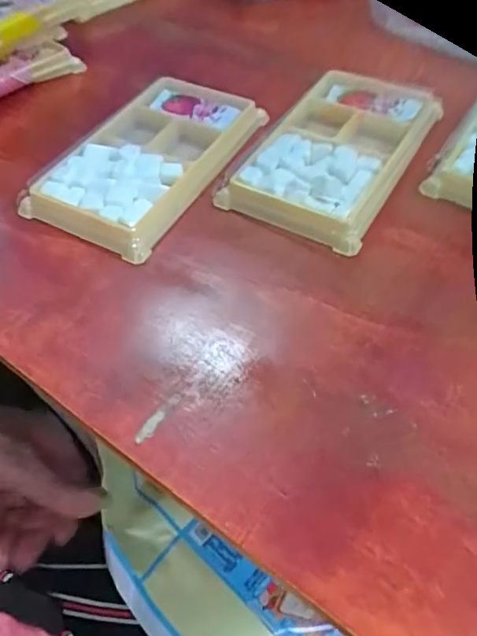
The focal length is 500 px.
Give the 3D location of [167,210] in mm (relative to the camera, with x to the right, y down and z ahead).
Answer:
(-37, -55, 259)

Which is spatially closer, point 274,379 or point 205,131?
point 274,379

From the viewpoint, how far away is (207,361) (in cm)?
21.2

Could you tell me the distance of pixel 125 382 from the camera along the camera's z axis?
0.682 ft

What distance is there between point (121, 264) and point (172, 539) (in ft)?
0.603

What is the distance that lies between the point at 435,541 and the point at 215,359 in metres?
0.105

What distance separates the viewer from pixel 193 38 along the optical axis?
0.393 metres

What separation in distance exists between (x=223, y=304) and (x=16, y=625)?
192 mm

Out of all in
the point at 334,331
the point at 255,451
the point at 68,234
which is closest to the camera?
the point at 255,451

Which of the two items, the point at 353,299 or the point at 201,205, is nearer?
the point at 353,299

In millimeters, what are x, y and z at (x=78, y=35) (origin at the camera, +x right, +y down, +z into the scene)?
(-127, -224, 396)

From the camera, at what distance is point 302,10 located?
38.7 cm

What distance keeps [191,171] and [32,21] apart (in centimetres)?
17.6

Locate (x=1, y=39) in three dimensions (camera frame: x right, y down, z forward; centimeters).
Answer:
(-14.8, -17.4, 31.4)

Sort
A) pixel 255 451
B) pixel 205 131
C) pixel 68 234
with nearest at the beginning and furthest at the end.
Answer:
pixel 255 451, pixel 68 234, pixel 205 131

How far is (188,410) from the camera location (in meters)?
0.199

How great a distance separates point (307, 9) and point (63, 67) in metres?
0.190

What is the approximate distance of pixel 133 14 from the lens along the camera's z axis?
44.0 cm

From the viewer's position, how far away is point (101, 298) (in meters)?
0.236

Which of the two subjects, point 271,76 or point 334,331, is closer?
point 334,331

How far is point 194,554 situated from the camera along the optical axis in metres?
0.313

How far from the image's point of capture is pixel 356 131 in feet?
0.957

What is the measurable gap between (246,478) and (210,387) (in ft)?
0.133
